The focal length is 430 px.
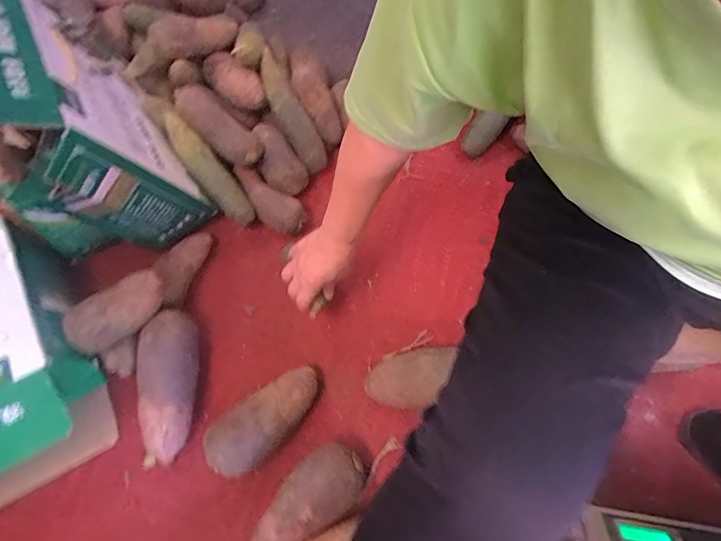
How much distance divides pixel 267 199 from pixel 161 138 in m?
0.190

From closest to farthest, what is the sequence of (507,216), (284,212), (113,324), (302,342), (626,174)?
(626,174), (507,216), (113,324), (302,342), (284,212)

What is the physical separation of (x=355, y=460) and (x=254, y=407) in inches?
5.99

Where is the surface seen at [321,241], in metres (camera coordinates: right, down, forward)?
(-0.049, -0.038, 0.570)

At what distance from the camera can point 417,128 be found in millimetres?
365

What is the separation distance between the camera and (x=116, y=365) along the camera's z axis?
673mm

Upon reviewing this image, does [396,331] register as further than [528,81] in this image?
Yes

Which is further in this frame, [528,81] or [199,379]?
[199,379]

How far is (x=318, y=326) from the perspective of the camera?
72.1 cm

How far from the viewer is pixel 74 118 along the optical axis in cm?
57.2

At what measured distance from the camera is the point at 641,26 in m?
0.185

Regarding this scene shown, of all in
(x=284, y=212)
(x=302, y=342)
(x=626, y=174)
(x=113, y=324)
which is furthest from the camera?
(x=284, y=212)

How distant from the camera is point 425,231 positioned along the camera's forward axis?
0.780 m

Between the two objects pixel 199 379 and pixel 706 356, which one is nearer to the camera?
pixel 706 356

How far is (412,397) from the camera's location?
58.6 centimetres

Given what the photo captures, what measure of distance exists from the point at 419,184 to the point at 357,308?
10.78 inches

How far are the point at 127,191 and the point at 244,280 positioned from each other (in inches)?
8.60

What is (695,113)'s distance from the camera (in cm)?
20.4

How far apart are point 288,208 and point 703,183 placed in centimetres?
67.2

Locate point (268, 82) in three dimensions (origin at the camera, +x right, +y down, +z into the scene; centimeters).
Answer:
(-16.2, -33.5, 78.9)

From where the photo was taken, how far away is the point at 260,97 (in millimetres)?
824

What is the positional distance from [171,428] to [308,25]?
0.916 meters

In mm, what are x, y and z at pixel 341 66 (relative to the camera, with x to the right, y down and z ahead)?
(-38, -446, 950)
